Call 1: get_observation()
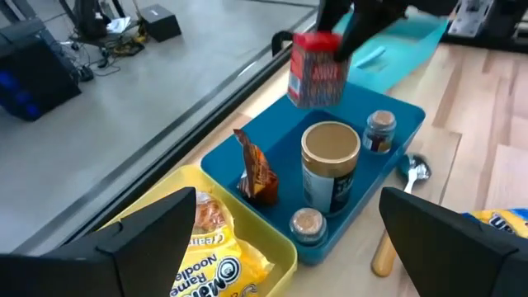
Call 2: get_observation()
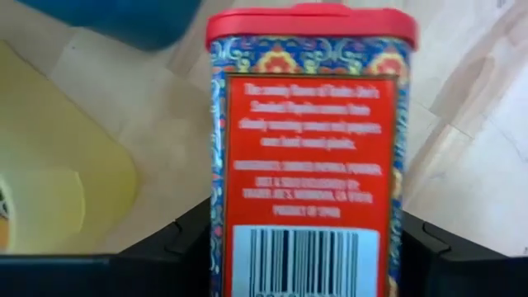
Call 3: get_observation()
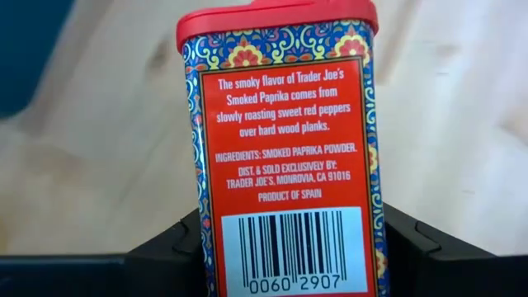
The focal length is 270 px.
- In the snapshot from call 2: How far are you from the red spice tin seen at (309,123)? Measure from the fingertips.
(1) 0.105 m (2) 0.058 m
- 2
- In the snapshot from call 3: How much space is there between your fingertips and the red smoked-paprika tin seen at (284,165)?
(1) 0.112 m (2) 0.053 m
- 2
